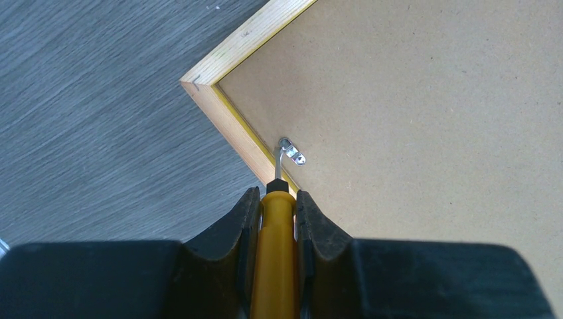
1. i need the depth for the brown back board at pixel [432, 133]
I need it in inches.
roughly 7.5 in
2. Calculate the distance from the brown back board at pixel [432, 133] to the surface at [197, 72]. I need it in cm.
roughly 15.7 cm
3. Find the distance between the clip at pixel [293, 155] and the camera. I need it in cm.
roughly 20.3 cm
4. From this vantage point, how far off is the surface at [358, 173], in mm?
roughly 205 mm
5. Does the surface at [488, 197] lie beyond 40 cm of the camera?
nope
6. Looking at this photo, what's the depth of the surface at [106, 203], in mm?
roughly 239 mm
